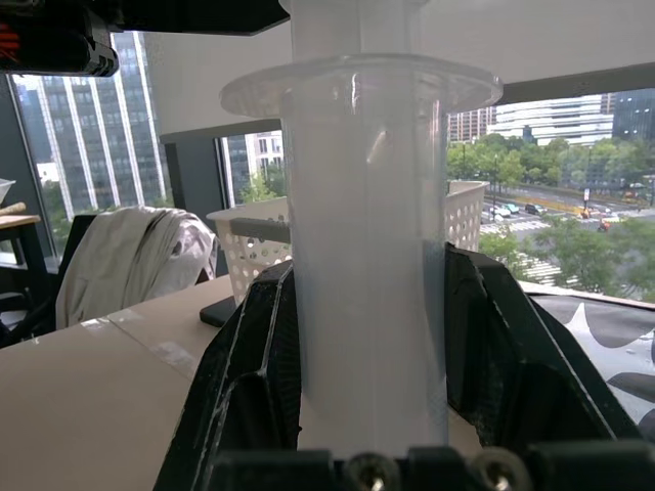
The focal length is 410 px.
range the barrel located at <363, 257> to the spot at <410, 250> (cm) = 0.9
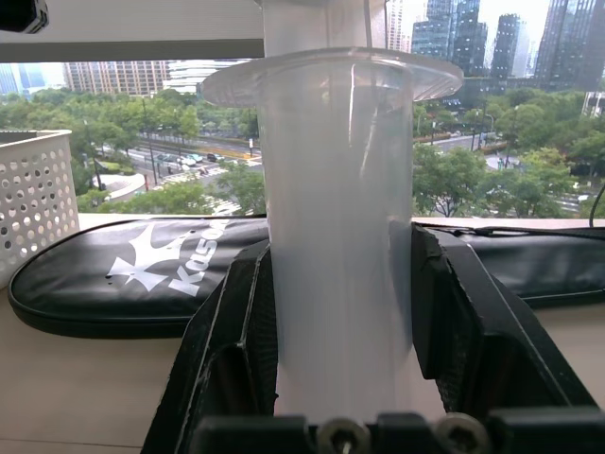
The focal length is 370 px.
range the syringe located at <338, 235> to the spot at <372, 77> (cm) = 3.3
